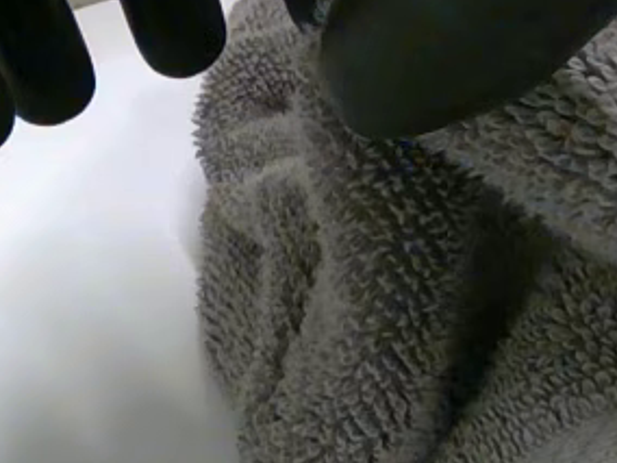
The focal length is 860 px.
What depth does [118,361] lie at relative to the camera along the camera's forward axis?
8.85 inches

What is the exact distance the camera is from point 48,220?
304 mm

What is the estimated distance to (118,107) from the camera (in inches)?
15.63

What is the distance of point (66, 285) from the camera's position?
262mm

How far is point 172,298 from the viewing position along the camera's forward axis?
24.6 cm

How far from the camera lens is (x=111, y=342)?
233mm

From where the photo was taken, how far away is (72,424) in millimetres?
207

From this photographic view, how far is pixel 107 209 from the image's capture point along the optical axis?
0.996 ft

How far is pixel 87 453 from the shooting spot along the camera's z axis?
197 millimetres
